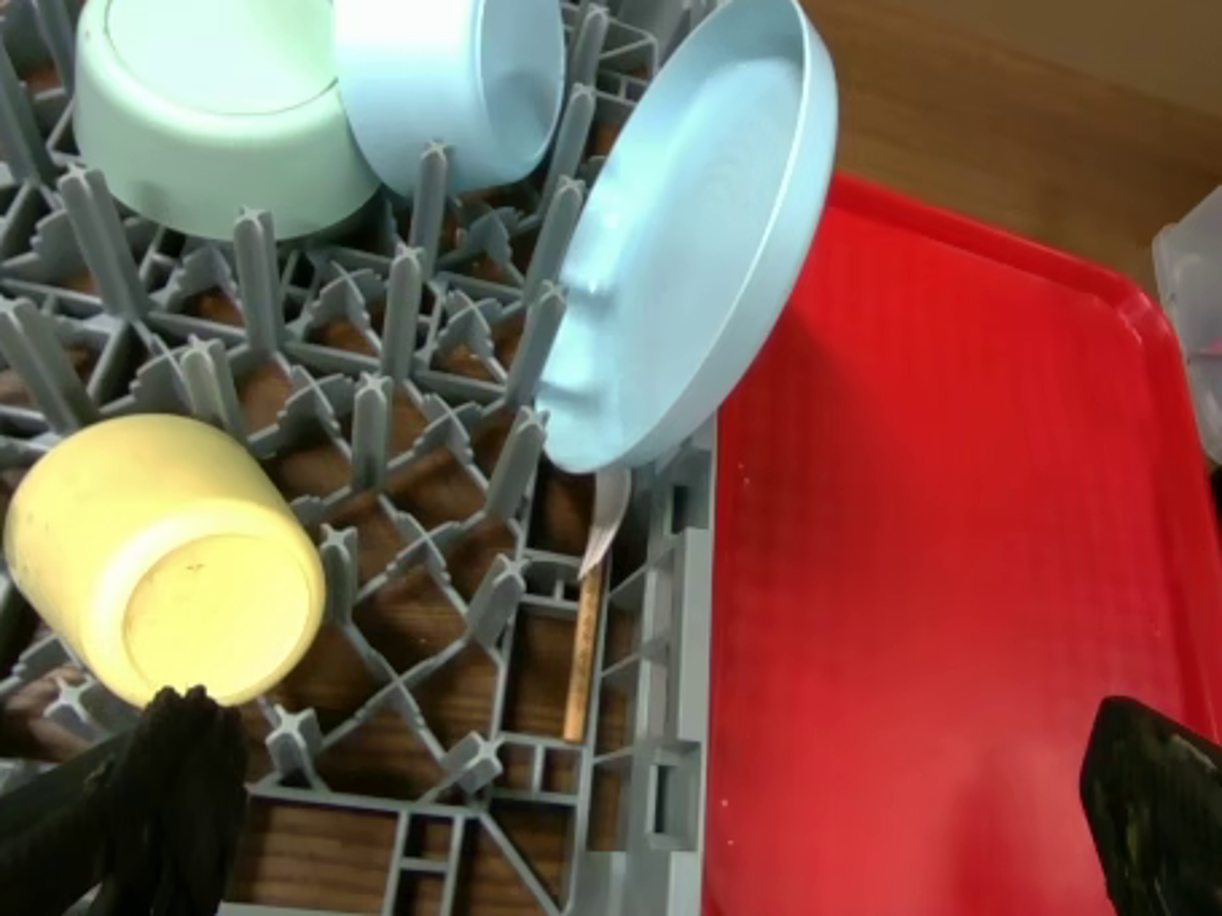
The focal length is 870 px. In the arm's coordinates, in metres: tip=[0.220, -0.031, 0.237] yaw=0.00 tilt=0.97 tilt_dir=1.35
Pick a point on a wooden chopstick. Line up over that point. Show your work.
Wooden chopstick: at (581, 662)
Spot straight below the gripper: (447, 837)
Offset right in the picture ≈ 0.042 m
Offset up in the picture ≈ 0.063 m
Picture right, in the arm's axes = (cos(yaw), sin(yaw)) = (cos(0.00), sin(0.00)) = (1.000, 0.000)
Picture up, in the arm's axes = (-sin(yaw), cos(yaw)) = (0.000, 1.000)
Move = offset right × picture right + offset up × picture up = 0.042 × (1.000, 0.000) + 0.063 × (0.000, 1.000) = (0.042, 0.063) m
Target = tip + move = (0.220, -0.031) + (0.042, 0.063) = (0.262, 0.032) m
Distance to move = √(0.042² + 0.063²) = 0.076 m
Lined up to begin with (within 0.02 m)? 0.076 ≥ 0.02, so no
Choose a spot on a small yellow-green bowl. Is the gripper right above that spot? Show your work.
Small yellow-green bowl: at (167, 554)
Spot straight below the gripper: (447, 837)
Offset right in the picture ≈ -0.084 m
Offset up in the picture ≈ 0.056 m
Picture right, in the arm's axes = (cos(yaw), sin(yaw)) = (cos(0.00), sin(0.00)) = (1.000, 0.000)
Picture up, in the arm's axes = (-sin(yaw), cos(yaw)) = (0.000, 1.000)
Move = offset right × picture right + offset up × picture up = -0.084 × (1.000, 0.000) + 0.056 × (0.000, 1.000) = (-0.084, 0.056) m
Target = tip + move = (0.220, -0.031) + (-0.084, 0.056) = (0.136, 0.025) m
Distance to move = √((-0.084)² + 0.056²) = 0.101 m
Lined up (within 0.02 m)? 0.101 ≥ 0.02, so no
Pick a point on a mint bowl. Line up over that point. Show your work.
Mint bowl: at (218, 84)
Spot straight below the gripper: (447, 837)
Offset right in the picture ≈ -0.117 m
Offset up in the picture ≈ 0.235 m
Picture right, in the arm's axes = (cos(yaw), sin(yaw)) = (cos(0.00), sin(0.00)) = (1.000, 0.000)
Picture up, in the arm's axes = (-sin(yaw), cos(yaw)) = (0.000, 1.000)
Move = offset right × picture right + offset up × picture up = -0.117 × (1.000, 0.000) + 0.235 × (0.000, 1.000) = (-0.117, 0.235) m
Target = tip + move = (0.220, -0.031) + (-0.117, 0.235) = (0.103, 0.204) m
Distance to move = √((-0.117)² + 0.235²) = 0.263 m
Lined up to begin with (within 0.02 m)? 0.263 ≥ 0.02, so no
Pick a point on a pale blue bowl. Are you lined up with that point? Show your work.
Pale blue bowl: at (449, 57)
Spot straight below the gripper: (447, 837)
Offset right in the picture ≈ -0.041 m
Offset up in the picture ≈ 0.253 m
Picture right, in the arm's axes = (cos(yaw), sin(yaw)) = (cos(0.00), sin(0.00)) = (1.000, 0.000)
Picture up, in the arm's axes = (-sin(yaw), cos(yaw)) = (0.000, 1.000)
Move = offset right × picture right + offset up × picture up = -0.041 × (1.000, 0.000) + 0.253 × (0.000, 1.000) = (-0.041, 0.253) m
Target = tip + move = (0.220, -0.031) + (-0.041, 0.253) = (0.179, 0.222) m
Distance to move = √((-0.041)² + 0.253²) = 0.256 m
Lined up (within 0.02 m)? 0.256 ≥ 0.02, so no
